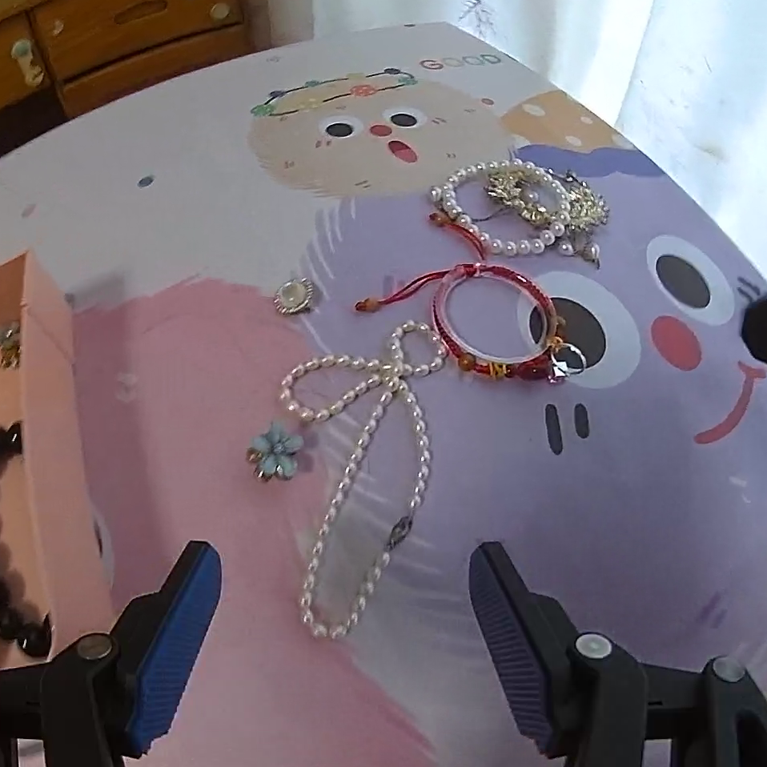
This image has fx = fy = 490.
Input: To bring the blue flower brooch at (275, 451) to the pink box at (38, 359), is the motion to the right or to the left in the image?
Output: left
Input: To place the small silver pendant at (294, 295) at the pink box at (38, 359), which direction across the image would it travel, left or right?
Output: left
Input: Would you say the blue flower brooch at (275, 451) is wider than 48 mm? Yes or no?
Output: no
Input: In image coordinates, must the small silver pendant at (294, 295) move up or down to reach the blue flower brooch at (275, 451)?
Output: down
